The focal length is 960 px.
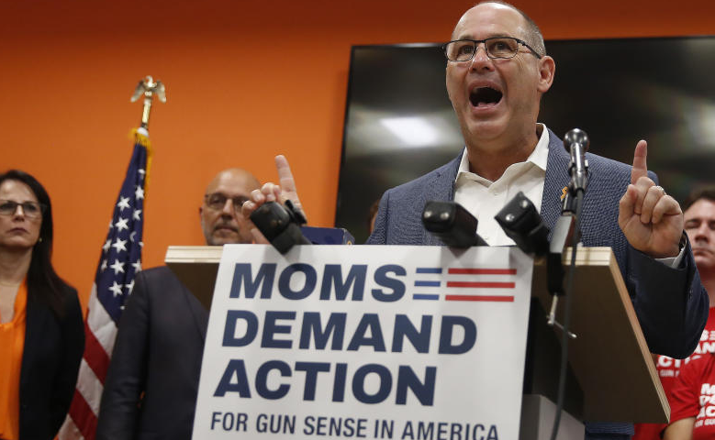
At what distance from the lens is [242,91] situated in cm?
495

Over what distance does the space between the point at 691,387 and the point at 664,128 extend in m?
1.37

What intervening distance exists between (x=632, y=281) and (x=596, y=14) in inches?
121

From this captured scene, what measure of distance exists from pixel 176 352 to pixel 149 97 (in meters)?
1.69

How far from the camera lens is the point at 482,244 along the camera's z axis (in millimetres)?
1336

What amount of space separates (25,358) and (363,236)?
1.57 meters

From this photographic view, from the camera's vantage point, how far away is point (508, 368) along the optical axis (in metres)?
1.24

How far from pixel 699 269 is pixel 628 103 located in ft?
3.04

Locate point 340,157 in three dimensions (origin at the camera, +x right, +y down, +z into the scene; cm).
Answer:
(-8, -31, 468)

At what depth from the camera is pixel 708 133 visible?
4.05 m

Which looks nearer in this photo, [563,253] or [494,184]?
[563,253]

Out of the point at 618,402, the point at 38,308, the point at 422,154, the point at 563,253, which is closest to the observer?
the point at 563,253

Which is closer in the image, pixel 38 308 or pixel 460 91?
pixel 460 91

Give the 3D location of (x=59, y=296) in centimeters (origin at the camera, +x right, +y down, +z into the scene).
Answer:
(-117, 30, 383)

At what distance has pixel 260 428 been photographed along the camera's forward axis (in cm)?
133

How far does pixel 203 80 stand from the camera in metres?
5.03

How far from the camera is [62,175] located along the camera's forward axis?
5120 mm

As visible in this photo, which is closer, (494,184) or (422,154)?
(494,184)

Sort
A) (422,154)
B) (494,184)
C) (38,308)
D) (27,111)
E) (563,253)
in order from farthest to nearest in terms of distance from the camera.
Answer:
(27,111) > (422,154) > (38,308) > (494,184) > (563,253)

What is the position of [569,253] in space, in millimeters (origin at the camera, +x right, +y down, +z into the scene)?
(283, 45, 1276)

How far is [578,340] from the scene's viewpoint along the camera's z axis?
4.74ft

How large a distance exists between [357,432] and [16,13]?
15.9 feet

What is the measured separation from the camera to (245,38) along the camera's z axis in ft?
16.5
